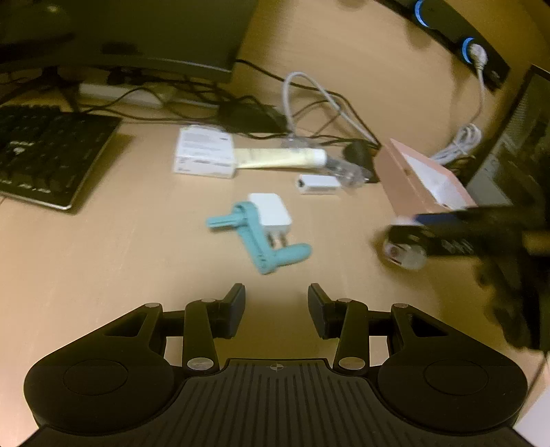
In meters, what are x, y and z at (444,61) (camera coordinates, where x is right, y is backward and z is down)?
(0.339, -0.346, -0.333)

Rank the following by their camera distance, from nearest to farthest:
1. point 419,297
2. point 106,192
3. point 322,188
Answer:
point 106,192
point 419,297
point 322,188

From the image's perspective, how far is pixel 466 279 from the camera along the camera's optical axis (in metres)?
0.324

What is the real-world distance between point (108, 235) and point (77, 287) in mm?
55

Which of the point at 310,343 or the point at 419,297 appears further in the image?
the point at 419,297

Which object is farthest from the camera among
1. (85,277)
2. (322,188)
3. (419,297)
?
(322,188)

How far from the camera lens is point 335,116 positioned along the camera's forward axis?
0.451 m

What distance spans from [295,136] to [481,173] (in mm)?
421

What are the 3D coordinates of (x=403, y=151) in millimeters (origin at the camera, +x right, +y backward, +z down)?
(252, -443, -151)

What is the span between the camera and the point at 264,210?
23.5 centimetres

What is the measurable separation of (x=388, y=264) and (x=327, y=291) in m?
0.105

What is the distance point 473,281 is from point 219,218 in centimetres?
40.9

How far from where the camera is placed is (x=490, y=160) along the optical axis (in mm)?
397

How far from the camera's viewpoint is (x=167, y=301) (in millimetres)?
167

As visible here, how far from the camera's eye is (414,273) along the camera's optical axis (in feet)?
0.937

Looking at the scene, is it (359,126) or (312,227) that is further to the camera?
(359,126)

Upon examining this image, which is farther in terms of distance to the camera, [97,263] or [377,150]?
[377,150]

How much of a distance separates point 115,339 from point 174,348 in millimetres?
89

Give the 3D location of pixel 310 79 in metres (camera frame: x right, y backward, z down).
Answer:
(0.059, -0.383, -0.254)

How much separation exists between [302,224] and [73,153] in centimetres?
25.4

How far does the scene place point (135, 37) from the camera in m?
0.211

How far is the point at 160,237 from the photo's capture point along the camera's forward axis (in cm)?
20.2

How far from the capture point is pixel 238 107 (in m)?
0.372
